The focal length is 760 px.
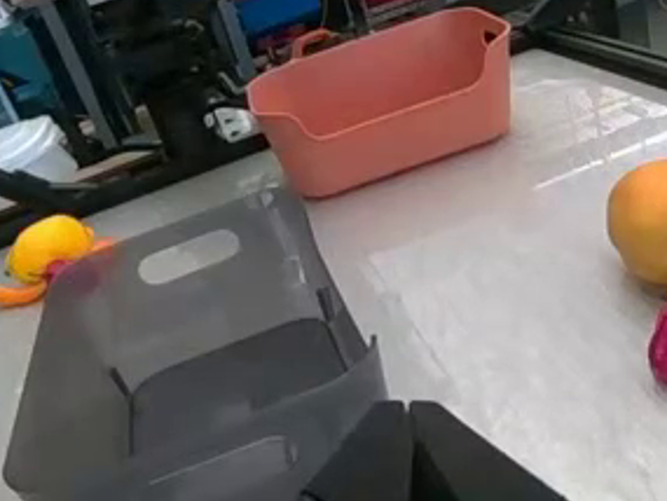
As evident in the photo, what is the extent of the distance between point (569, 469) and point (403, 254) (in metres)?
0.214

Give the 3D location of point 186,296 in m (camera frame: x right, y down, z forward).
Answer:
(-0.083, 0.026, 0.427)

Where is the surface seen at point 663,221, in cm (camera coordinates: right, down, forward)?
(15.2, -1.3, 34.9)

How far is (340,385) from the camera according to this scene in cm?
24.7

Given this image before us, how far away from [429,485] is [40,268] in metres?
0.543

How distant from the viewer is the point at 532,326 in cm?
37.9

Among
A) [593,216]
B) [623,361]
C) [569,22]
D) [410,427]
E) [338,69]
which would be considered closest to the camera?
[410,427]

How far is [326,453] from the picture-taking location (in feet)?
0.841

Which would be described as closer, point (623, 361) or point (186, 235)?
point (623, 361)

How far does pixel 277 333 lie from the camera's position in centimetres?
44.0

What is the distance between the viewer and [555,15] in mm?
776

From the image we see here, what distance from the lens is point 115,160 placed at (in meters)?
0.829

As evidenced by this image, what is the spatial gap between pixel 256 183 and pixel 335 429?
1.463 ft

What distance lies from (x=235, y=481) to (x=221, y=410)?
0.138m

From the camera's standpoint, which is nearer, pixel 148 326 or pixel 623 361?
pixel 623 361

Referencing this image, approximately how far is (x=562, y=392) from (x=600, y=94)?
0.362 metres

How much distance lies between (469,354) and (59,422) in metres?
0.193

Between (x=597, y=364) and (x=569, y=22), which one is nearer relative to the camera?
(x=597, y=364)

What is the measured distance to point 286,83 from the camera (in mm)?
675

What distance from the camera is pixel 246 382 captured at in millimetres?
406

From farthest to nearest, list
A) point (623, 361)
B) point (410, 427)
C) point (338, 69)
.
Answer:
point (338, 69)
point (623, 361)
point (410, 427)

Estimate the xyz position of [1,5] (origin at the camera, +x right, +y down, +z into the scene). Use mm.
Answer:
(-1165, -854, 2722)

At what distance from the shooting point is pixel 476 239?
1.553 feet
